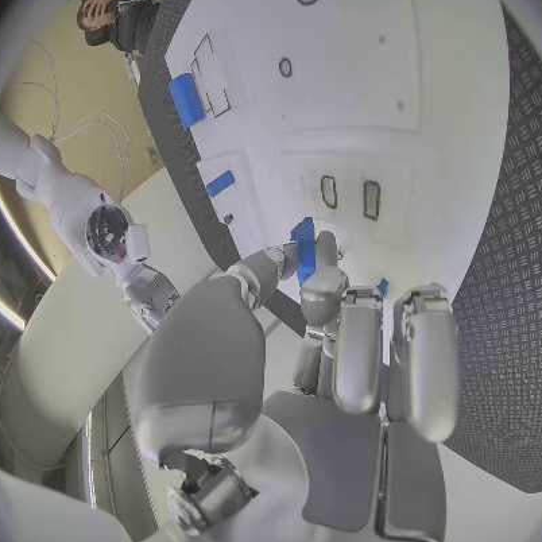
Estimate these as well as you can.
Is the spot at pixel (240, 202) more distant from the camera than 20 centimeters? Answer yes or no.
yes
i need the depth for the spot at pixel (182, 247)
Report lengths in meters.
about 1.449 meters
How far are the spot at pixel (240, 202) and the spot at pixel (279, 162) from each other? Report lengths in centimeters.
about 10.4 centimeters
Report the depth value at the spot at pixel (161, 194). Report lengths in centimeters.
about 122.5 centimeters
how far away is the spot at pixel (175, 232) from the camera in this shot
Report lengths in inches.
about 54.2 inches
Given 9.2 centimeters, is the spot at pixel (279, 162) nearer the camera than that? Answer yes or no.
no
